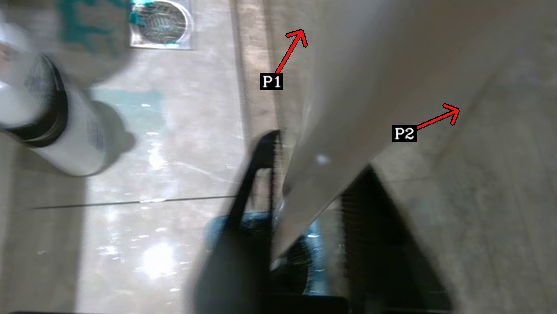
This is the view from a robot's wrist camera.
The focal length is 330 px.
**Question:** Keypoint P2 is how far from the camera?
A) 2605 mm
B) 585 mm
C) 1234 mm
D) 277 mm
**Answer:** B)

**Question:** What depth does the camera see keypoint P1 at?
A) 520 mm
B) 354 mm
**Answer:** A)

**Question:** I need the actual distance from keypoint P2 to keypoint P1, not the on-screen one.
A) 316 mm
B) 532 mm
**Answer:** A)

